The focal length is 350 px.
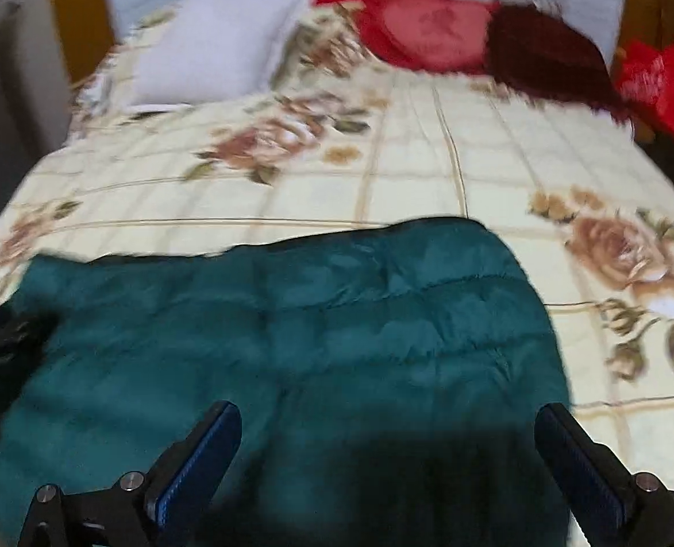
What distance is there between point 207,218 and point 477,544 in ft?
1.286

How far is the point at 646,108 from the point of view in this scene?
65.0 centimetres

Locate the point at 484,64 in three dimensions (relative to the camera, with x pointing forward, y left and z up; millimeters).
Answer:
(801, -382, 594)

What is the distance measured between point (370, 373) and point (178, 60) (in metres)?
0.900

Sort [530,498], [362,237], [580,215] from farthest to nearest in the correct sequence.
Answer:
[580,215] → [362,237] → [530,498]

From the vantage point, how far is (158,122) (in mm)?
679

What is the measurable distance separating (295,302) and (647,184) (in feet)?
1.865

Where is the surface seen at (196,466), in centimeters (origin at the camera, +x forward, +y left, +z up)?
(7.6, 3.8, -4.8)

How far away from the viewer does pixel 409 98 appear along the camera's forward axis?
0.599 m

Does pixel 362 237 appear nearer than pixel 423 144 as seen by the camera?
Yes

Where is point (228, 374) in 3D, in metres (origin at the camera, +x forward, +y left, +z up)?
(0.163, 0.054, -0.048)

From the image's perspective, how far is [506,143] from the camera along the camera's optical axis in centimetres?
46.0

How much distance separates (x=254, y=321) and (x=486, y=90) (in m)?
0.796

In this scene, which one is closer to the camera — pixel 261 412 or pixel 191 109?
pixel 261 412

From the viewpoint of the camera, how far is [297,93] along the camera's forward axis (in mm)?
668

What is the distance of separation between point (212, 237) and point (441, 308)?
0.879ft

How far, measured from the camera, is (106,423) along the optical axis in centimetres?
13.6

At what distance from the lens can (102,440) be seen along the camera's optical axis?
129 millimetres

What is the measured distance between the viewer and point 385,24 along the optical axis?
840 millimetres

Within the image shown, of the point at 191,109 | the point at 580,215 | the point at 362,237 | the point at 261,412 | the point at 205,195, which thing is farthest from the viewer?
the point at 191,109

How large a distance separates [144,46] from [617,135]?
4.071 feet

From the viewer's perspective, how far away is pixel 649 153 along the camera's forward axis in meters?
0.682

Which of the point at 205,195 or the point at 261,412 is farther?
the point at 205,195
